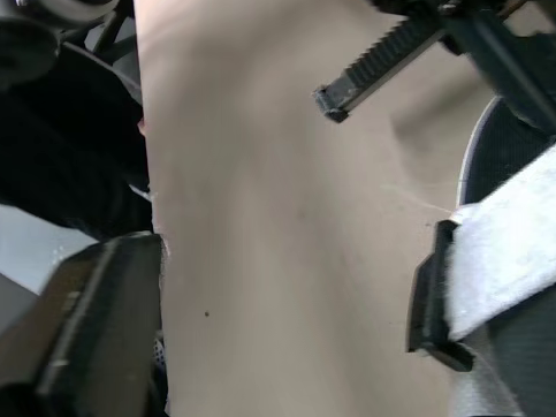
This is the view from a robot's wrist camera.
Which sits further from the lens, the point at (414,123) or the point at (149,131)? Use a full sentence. Of the point at (149,131) and the point at (414,123), the one sitting further away is the point at (149,131).
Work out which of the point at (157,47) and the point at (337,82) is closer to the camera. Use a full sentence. Weighing the point at (157,47) against the point at (337,82) for camera distance, the nearer is the point at (337,82).
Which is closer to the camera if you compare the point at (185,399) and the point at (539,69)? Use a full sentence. In the depth comparison of the point at (185,399) and the point at (539,69), the closer one is the point at (539,69).
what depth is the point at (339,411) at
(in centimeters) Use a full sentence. From where the picture was taken, the point at (339,411) is about 17.1 centimetres away.
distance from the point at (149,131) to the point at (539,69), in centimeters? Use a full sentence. distance from the point at (149,131) to the point at (539,69) is roughly 24.8 centimetres
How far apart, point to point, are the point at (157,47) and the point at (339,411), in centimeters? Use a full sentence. The 3D distance between the point at (157,47) and the point at (339,411) comes to 26.1 centimetres.
